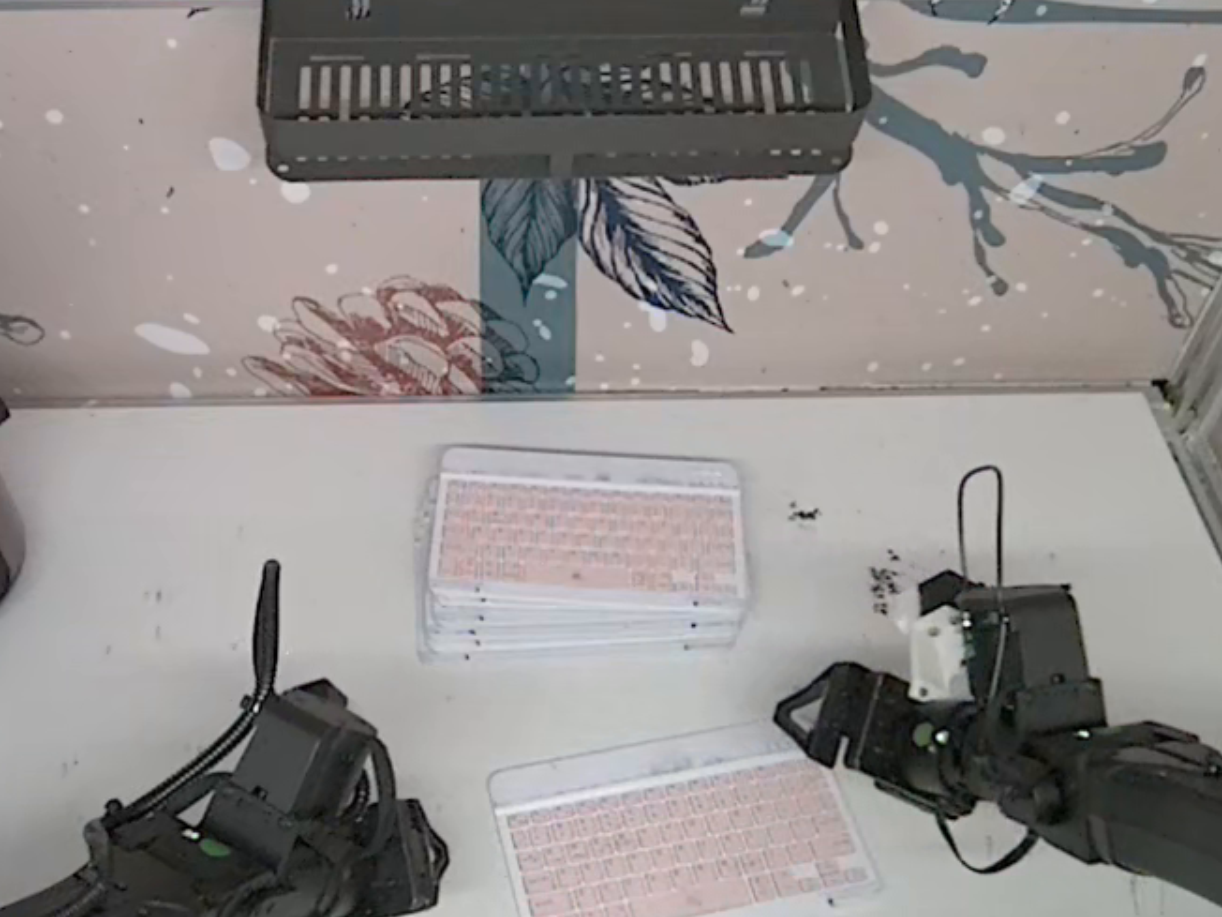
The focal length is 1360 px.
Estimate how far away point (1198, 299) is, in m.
1.200
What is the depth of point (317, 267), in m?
1.184
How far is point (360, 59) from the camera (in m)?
0.958
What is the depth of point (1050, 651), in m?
0.751
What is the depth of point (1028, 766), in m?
0.714
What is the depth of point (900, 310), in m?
1.215
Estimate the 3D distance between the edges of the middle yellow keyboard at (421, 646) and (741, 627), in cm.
24.8
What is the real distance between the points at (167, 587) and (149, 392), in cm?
24.6
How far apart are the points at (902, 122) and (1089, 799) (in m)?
0.609
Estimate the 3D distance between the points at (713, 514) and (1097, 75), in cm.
44.2
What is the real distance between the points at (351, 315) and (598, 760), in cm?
46.2
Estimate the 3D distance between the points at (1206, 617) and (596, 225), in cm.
58.7
